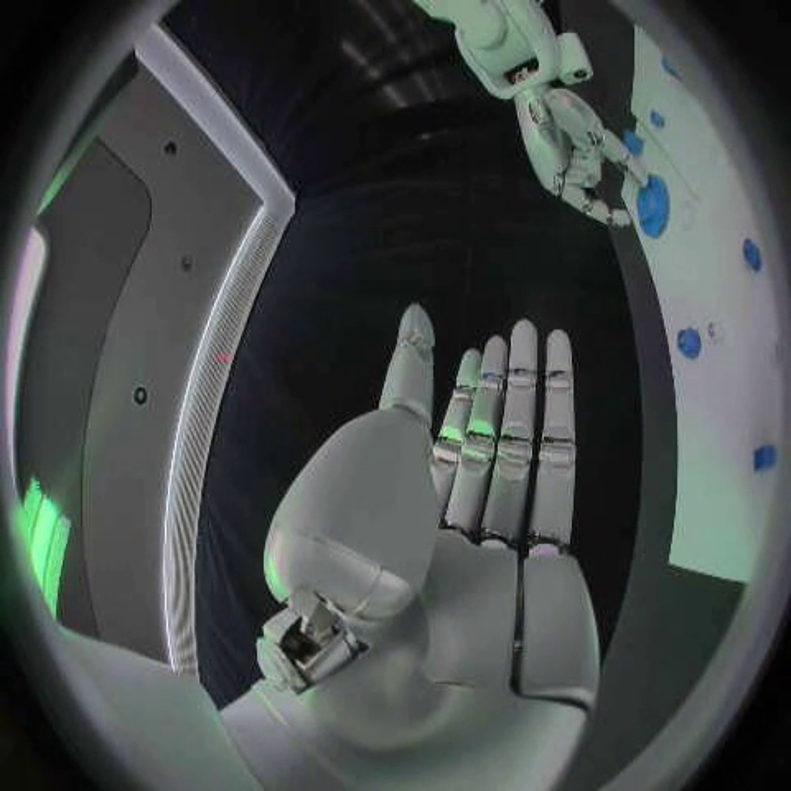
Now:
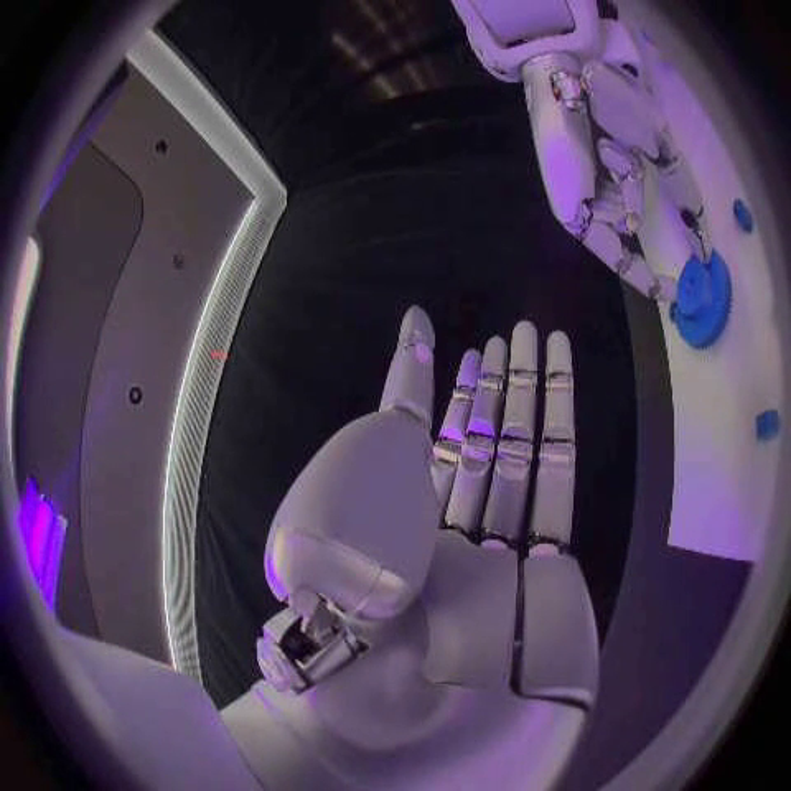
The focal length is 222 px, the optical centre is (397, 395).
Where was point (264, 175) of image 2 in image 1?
[272, 180]
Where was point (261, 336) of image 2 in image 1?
[267, 341]
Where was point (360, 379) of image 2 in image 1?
[365, 387]
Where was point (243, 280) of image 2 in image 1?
[250, 285]
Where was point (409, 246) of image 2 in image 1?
[415, 256]
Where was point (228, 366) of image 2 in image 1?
[234, 369]
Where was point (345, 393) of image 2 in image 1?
[350, 400]
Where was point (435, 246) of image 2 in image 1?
[442, 256]
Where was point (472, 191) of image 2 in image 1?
[478, 202]
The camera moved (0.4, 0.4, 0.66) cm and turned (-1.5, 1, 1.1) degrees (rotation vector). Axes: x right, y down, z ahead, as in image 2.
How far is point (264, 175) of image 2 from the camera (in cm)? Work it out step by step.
In image 1: (272, 180)
Lens distortion: too large to triangulate
Depth by eye ≈ 128.3 cm
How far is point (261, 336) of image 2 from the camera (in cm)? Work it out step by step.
In image 1: (267, 341)
Lens distortion: too large to triangulate
Depth by eye ≈ 112.6 cm
